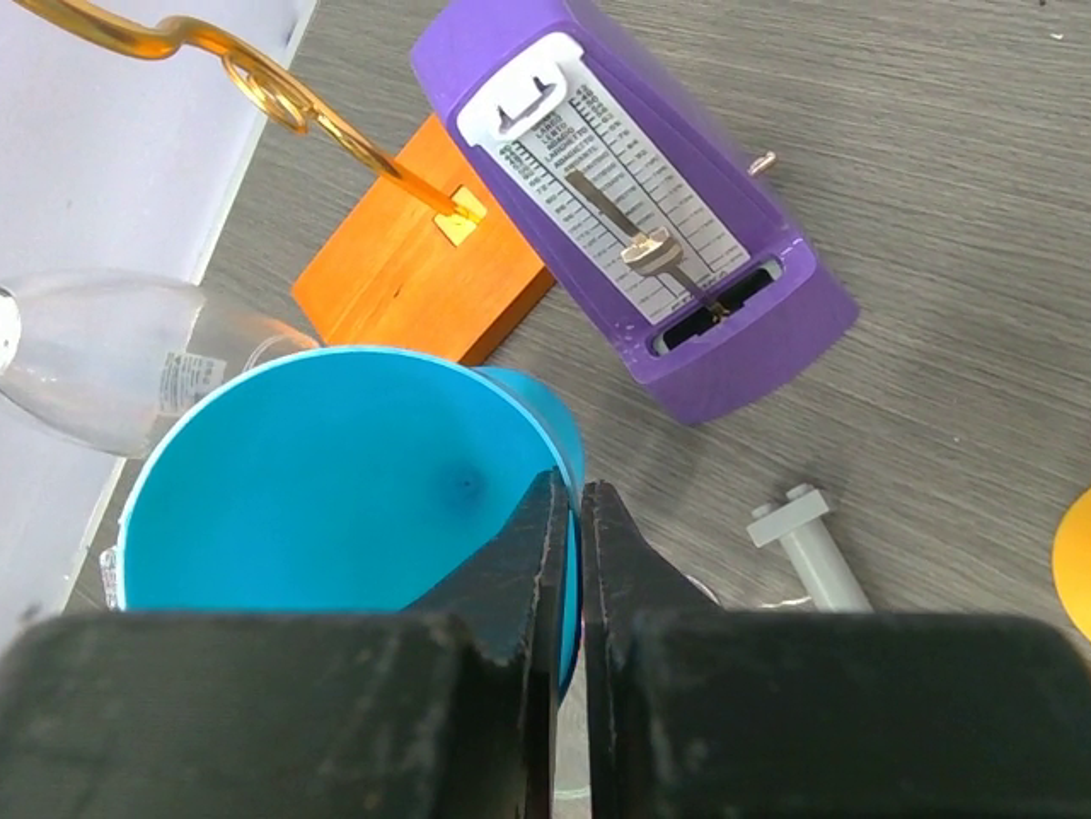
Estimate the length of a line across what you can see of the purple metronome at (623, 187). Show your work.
Physical span ≈ 6.2 cm
Edges: (539, 254), (711, 119)
Span in pixels = √((711 − 539)² + (254 − 119)²) = 219 px
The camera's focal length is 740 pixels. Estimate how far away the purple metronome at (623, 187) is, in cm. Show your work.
Depth = focal length × physical span / span in pixels = 740 × 6.2 / 219 = 20.9 cm
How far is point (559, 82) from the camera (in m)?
0.16
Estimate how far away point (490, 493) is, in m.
0.19
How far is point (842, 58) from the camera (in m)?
0.33
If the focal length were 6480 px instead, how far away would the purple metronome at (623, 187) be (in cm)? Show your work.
Depth = focal length × physical span / span in pixels = 6480 × 6.2 / 219 = 183.5 cm
